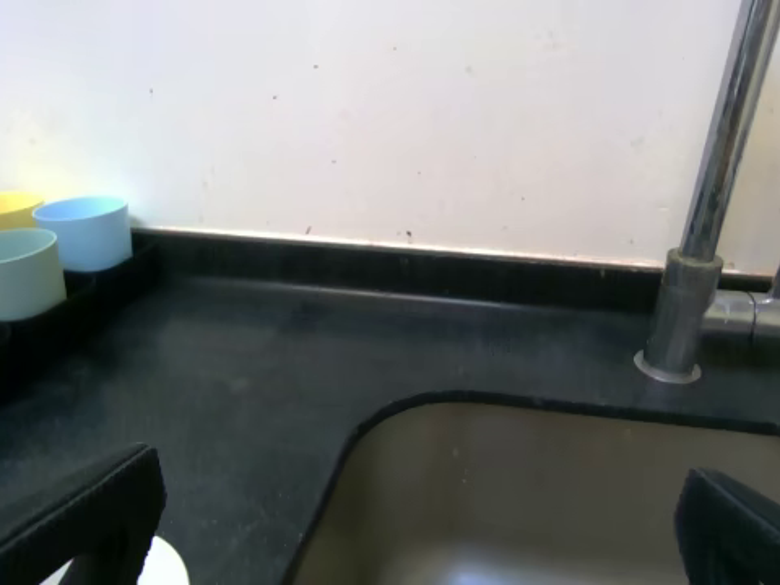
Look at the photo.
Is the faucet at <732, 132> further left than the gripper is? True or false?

False.

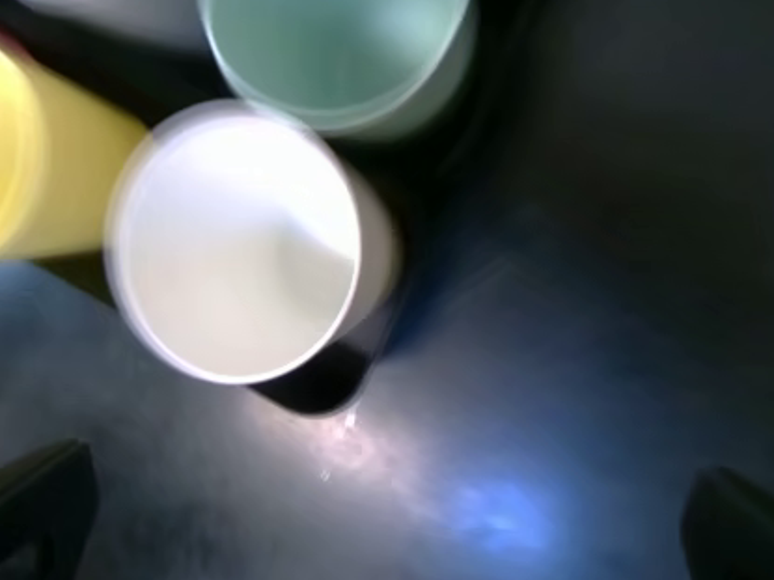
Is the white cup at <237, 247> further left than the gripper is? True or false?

True.

